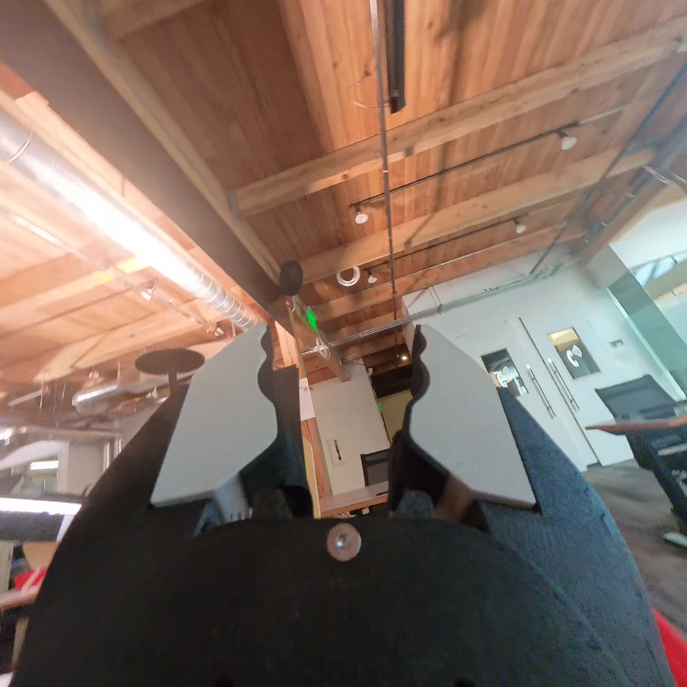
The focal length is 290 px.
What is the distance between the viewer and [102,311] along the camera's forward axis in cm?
363.5

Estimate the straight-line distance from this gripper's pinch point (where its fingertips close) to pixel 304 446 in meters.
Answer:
0.656

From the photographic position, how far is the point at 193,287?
2.436m

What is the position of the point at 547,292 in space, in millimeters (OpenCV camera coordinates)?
(3484, -870, 4920)

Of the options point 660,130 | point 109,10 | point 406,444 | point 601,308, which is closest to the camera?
point 406,444

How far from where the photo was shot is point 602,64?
2.292 m

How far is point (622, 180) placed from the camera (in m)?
3.803

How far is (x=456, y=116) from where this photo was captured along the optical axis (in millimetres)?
2406

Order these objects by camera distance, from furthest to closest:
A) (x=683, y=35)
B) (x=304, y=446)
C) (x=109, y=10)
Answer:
(x=683, y=35) → (x=109, y=10) → (x=304, y=446)

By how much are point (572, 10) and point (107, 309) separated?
524.5 cm

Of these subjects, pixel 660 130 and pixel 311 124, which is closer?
pixel 311 124

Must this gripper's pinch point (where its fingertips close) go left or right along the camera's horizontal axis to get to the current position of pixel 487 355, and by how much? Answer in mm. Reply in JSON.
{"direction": "right", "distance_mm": 2389}

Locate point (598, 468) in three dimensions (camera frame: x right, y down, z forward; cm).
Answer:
(348.3, 170.6, 394.4)

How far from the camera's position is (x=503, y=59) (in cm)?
224.2

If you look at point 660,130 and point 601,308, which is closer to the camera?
point 660,130

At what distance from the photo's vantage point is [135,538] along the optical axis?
0.175 feet

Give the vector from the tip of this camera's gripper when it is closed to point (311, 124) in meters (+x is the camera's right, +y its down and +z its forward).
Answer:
(-0.254, -1.733, 2.145)

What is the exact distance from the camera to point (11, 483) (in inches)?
50.60

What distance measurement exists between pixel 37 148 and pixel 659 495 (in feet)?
16.357

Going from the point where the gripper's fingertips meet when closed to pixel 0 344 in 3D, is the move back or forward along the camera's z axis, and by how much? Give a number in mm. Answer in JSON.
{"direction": "forward", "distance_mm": 3518}

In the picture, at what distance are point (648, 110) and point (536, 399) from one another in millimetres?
3600

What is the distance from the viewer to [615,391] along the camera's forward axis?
7.888 ft

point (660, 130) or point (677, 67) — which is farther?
point (660, 130)

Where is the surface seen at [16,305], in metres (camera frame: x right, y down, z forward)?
(-3.039, -0.351, 2.677)

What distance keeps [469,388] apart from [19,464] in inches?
292.31

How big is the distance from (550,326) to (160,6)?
18.388 ft

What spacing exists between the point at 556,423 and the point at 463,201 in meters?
3.448
